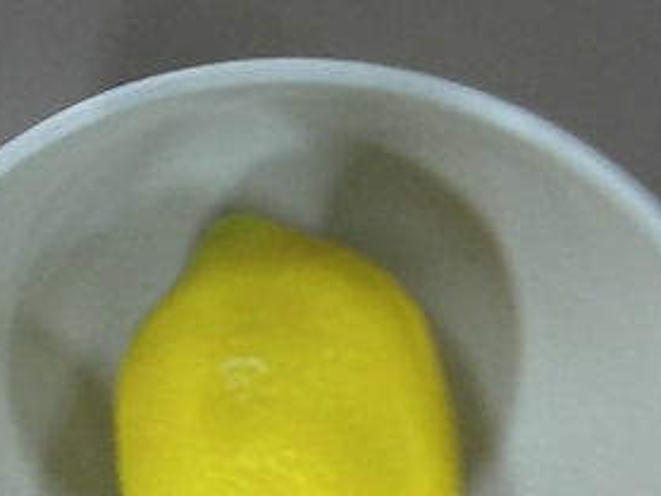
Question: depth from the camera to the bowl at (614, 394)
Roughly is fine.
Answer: The bowl at (614, 394) sits about 21 centimetres away.

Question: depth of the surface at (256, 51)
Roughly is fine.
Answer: The surface at (256, 51) sits about 22 centimetres away.

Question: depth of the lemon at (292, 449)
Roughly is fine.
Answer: The lemon at (292, 449) sits about 18 centimetres away.

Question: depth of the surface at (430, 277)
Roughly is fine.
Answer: The surface at (430, 277) sits about 23 centimetres away.

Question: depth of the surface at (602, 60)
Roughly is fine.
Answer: The surface at (602, 60) sits about 22 centimetres away.

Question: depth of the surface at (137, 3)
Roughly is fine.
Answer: The surface at (137, 3) sits about 22 centimetres away.

